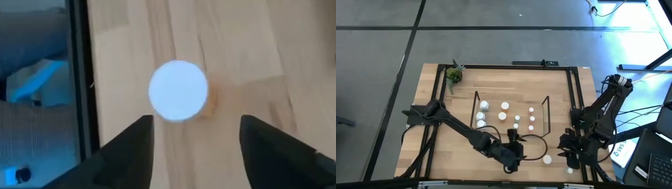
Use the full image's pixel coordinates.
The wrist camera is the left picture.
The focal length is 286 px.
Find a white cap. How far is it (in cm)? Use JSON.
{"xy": [178, 91], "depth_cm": 21.1}
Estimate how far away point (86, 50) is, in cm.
32.3
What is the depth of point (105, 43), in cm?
31.4
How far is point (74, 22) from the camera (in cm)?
33.2
